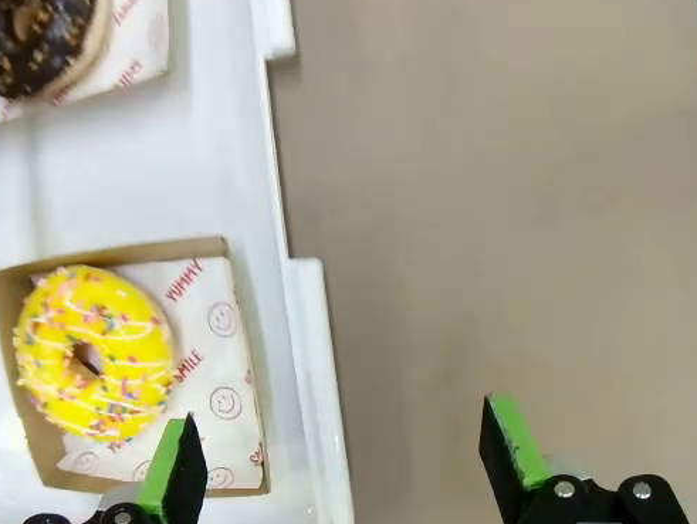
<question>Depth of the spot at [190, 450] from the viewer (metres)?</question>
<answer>Approx. 0.131 metres</answer>
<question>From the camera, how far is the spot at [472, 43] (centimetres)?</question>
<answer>Approx. 24.6 centimetres</answer>
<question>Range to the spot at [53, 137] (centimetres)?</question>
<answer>Approx. 25.3 centimetres</answer>
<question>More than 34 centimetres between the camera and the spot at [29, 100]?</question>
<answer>No</answer>
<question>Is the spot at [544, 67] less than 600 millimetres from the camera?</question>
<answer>Yes</answer>
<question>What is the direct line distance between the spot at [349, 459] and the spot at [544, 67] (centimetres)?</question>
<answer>Approx. 23.6 centimetres</answer>
